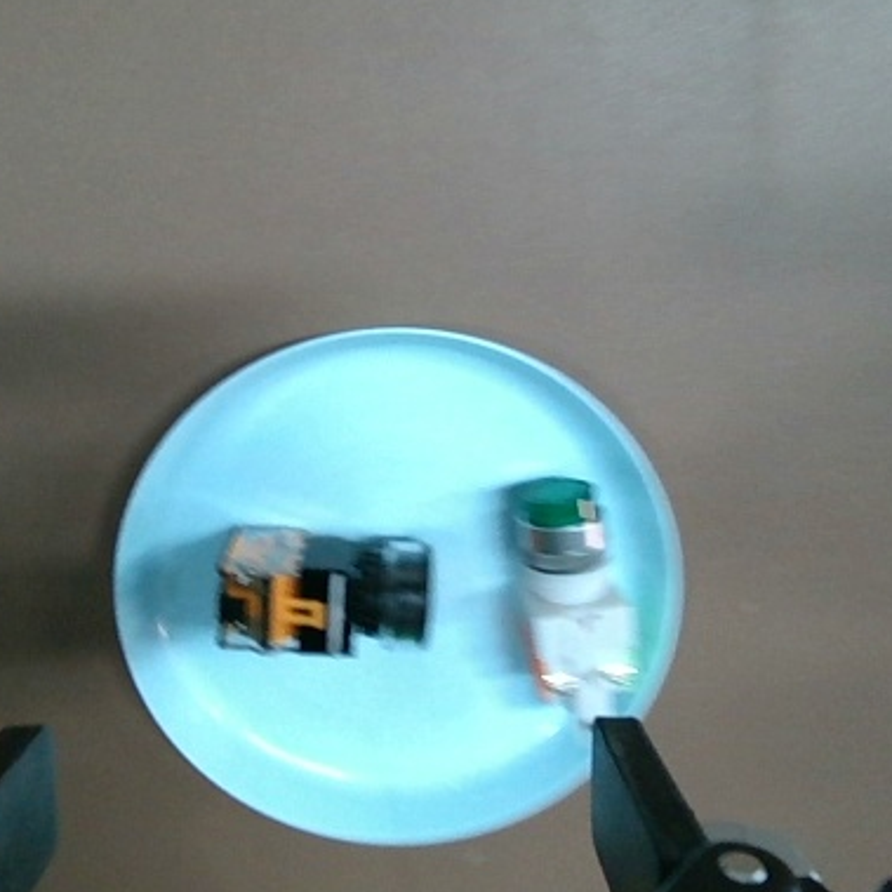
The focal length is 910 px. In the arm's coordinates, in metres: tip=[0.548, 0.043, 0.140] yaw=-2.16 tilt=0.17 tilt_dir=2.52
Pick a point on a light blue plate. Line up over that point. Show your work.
Light blue plate: pixel (396, 431)
Going straight down, the gripper lands at: (358, 472)
Error right in the picture ≈ 0.013 m
Error up in the picture ≈ 0.013 m
Picture right, in the arm's axes = (cos(yaw), sin(yaw)) = (cos(-2.16), sin(-2.16)) = (-0.556, -0.831)
Picture up, in the arm's axes = (-sin(yaw), cos(yaw)) = (0.831, -0.556)
Move = error right × picture right + error up × picture up = 0.013 × (-0.556, -0.831) + 0.013 × (0.831, -0.556) = (0.004, -0.018) m
Target = tip + move = (0.548, 0.043) + (0.004, -0.018) = (0.552, 0.025) m
Length of the move = √(0.004² + (-0.018)²) = 0.018 m
Lined up before moving (within 0.02 m)? 0.018 < 0.02, so yes
